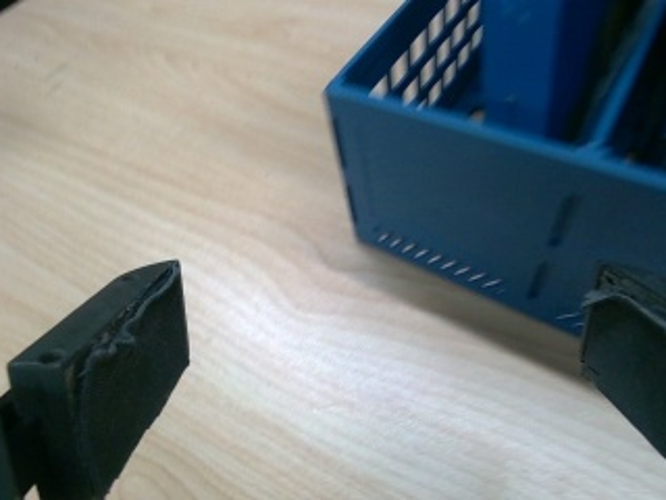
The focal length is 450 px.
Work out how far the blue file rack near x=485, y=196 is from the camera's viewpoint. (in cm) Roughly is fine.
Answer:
It's about 15 cm away.
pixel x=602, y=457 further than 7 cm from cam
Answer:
Yes.
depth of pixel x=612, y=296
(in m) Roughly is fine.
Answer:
Approximately 0.08 m.
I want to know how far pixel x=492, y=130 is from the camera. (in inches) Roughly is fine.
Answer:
5 in from the camera.
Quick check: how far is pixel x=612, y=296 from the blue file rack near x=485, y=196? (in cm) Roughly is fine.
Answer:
About 7 cm, straight-line.
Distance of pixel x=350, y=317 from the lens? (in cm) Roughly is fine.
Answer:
20 cm, roughly.
